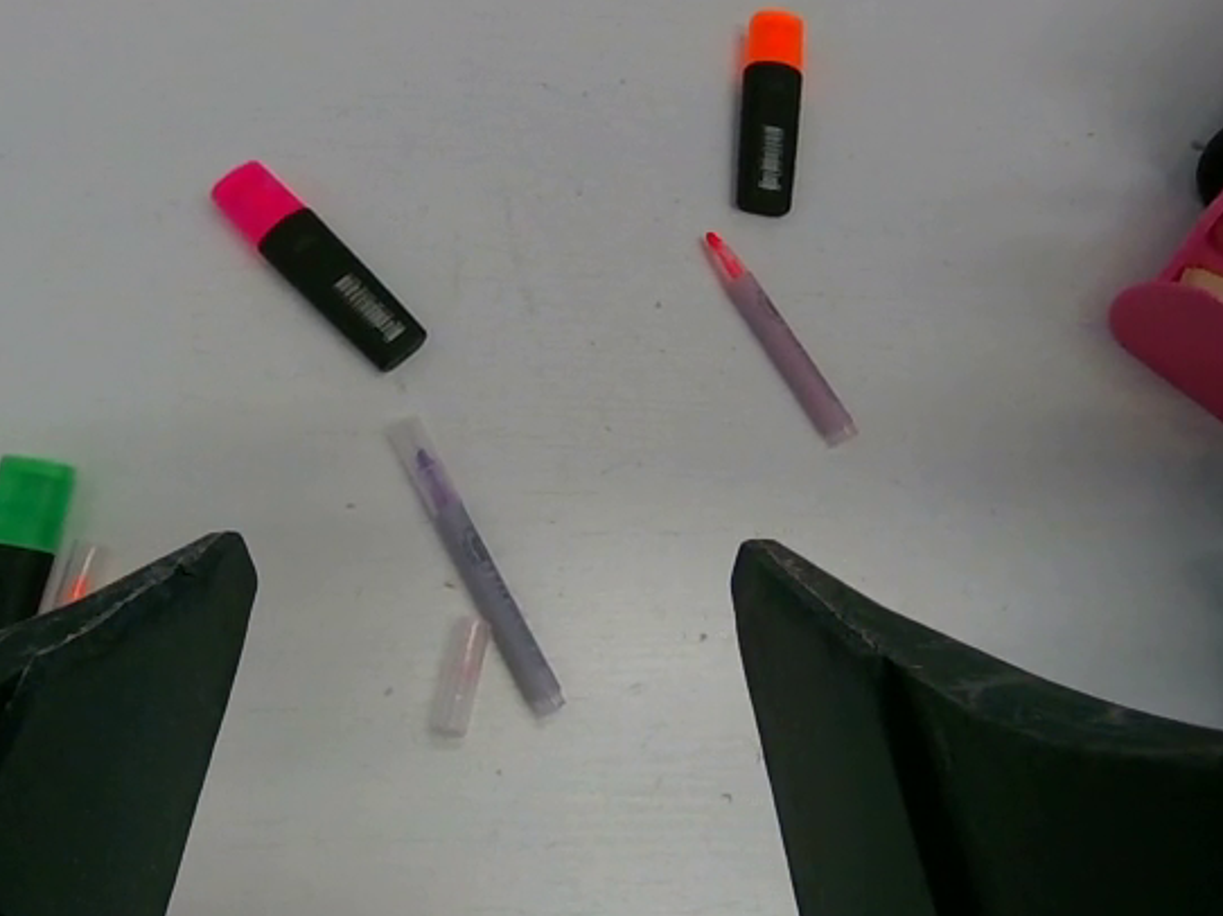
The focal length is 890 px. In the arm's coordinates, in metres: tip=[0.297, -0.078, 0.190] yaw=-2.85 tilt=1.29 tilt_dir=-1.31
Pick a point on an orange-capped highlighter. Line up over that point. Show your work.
Orange-capped highlighter: pixel (768, 116)
Spot straight below the gripper: (446, 699)
Error right in the image ≈ 0.132 m
Error up in the image ≈ 0.253 m
Image right, in the arm's axes = (cos(yaw), sin(yaw)) = (cos(-2.85), sin(-2.85)) = (-0.958, -0.287)
Image up, in the arm's axes = (-sin(yaw), cos(yaw)) = (0.287, -0.958)
Move = error right × image right + error up × image up = 0.132 × (-0.958, -0.287) + 0.253 × (0.287, -0.958) = (-0.054, -0.280) m
Target = tip + move = (0.297, -0.078) + (-0.054, -0.280) = (0.243, -0.358) m
Distance to move = √((-0.054)² + (-0.280)²) = 0.285 m
Lined up to begin with (within 0.02 m)? 0.285 ≥ 0.02, so no
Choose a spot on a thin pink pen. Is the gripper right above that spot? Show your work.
Thin pink pen: pixel (781, 337)
Spot straight below the gripper: (446, 699)
Error right in the image ≈ 0.130 m
Error up in the image ≈ 0.146 m
Image right, in the arm's axes = (cos(yaw), sin(yaw)) = (cos(-2.85), sin(-2.85)) = (-0.958, -0.287)
Image up, in the arm's axes = (-sin(yaw), cos(yaw)) = (0.287, -0.958)
Move = error right × image right + error up × image up = 0.130 × (-0.958, -0.287) + 0.146 × (0.287, -0.958) = (-0.083, -0.177) m
Target = tip + move = (0.297, -0.078) + (-0.083, -0.177) = (0.214, -0.255) m
Distance to move = √((-0.083)² + (-0.177)²) = 0.195 m
Lined up (within 0.02 m)? 0.195 ≥ 0.02, so no
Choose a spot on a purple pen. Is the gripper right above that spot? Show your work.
Purple pen: pixel (477, 565)
Spot straight below the gripper: (446, 699)
Error right in the image ≈ 0.009 m
Error up in the image ≈ 0.047 m
Image right, in the arm's axes = (cos(yaw), sin(yaw)) = (cos(-2.85), sin(-2.85)) = (-0.958, -0.287)
Image up, in the arm's axes = (-sin(yaw), cos(yaw)) = (0.287, -0.958)
Move = error right × image right + error up × image up = 0.009 × (-0.958, -0.287) + 0.047 × (0.287, -0.958) = (0.005, -0.048) m
Target = tip + move = (0.297, -0.078) + (0.005, -0.048) = (0.302, -0.126) m
Distance to move = √(0.005² + (-0.048)²) = 0.048 m
Lined up (within 0.02 m)? 0.048 ≥ 0.02, so no
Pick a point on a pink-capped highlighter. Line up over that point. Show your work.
Pink-capped highlighter: pixel (317, 267)
Spot straight below the gripper: (446, 699)
Error right in the image ≈ -0.058 m
Error up in the image ≈ 0.161 m
Image right, in the arm's axes = (cos(yaw), sin(yaw)) = (cos(-2.85), sin(-2.85)) = (-0.958, -0.287)
Image up, in the arm's axes = (-sin(yaw), cos(yaw)) = (0.287, -0.958)
Move = error right × image right + error up × image up = -0.058 × (-0.958, -0.287) + 0.161 × (0.287, -0.958) = (0.102, -0.138) m
Target = tip + move = (0.297, -0.078) + (0.102, -0.138) = (0.399, -0.216) m
Distance to move = √(0.102² + (-0.138)²) = 0.172 m
Lined up to begin with (within 0.02 m)? 0.172 ≥ 0.02, so no
